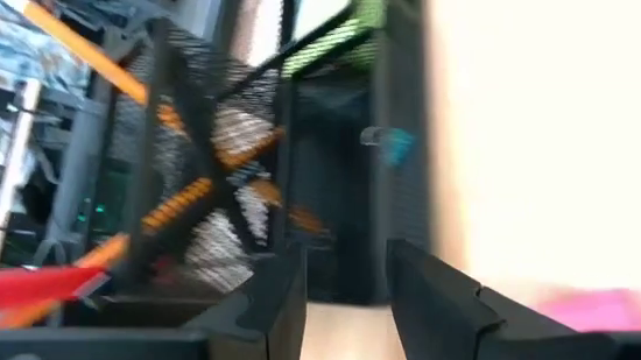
### Camera-wise, the spot at <294, 18> or the spot at <138, 266>, which is closer?
The spot at <138, 266>.

### I'd like to know which is nearer the camera: the spot at <543, 272> or the spot at <455, 289>.
The spot at <455, 289>.

### Not the pixel distance, the real one: how far is the red-handled scissors at <9, 294> from the spot at <284, 353>? [cm] A rough figure will do. Say it as you would aloud.
Eleven centimetres.

### Say the depth of the red-handled scissors at <9, 294>. [cm] A rough figure will do. Say it as you would aloud.
Twelve centimetres.

### How far back from the lens is the spot at <218, 19>? [cm] A rough figure will do. Say it as you would aloud.
Thirty-two centimetres.

